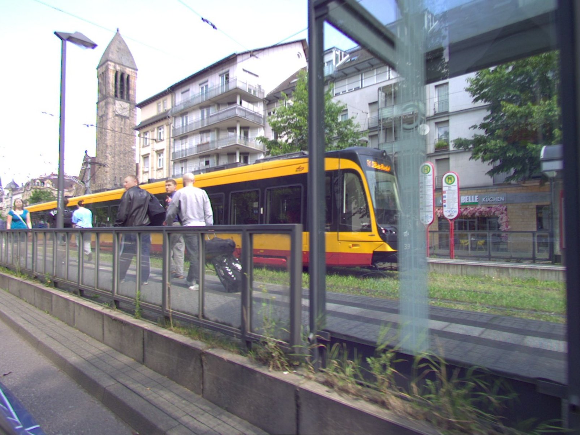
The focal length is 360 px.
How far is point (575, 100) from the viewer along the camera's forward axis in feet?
4.85

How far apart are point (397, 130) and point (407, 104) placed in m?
0.19

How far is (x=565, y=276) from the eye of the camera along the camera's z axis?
8.34 metres

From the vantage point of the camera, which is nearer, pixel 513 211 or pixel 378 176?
pixel 378 176

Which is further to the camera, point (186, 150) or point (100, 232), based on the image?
point (186, 150)

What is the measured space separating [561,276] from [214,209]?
8.11 meters

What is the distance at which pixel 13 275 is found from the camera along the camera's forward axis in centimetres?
743

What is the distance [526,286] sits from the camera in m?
7.84

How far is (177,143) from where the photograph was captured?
44408 millimetres

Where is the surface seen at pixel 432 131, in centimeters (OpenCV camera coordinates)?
(75, -45, 191)

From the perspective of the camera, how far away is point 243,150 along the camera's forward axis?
37.7 m

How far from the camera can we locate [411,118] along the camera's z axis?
6.49 feet

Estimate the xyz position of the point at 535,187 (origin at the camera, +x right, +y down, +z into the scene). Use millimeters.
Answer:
(15527, -1833, 22847)

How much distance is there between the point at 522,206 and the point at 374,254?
19567 millimetres

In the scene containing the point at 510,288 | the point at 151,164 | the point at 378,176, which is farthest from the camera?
the point at 151,164

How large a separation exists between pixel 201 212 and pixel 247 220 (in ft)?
9.64

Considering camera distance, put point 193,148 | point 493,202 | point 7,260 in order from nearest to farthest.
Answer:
point 7,260, point 493,202, point 193,148

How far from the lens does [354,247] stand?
890cm

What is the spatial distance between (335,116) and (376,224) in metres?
6.68

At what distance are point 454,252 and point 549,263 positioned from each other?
2583 mm

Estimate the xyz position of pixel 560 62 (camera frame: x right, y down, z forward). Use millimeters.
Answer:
(1136, -629, 1512)

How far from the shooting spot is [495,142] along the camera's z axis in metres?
17.5

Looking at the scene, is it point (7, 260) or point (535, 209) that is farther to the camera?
point (535, 209)
